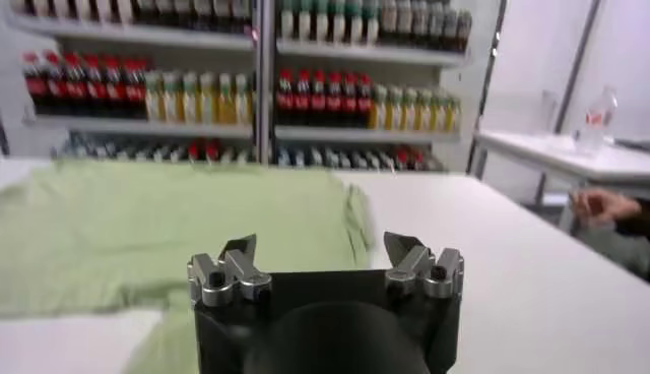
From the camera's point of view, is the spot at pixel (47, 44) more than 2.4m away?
No
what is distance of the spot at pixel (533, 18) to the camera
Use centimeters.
~197.9cm
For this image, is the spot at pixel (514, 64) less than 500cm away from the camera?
Yes
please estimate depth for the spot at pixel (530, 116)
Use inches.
~87.8in
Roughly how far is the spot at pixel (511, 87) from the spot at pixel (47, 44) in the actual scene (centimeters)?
~240.7cm
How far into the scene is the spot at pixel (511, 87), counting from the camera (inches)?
~84.3in
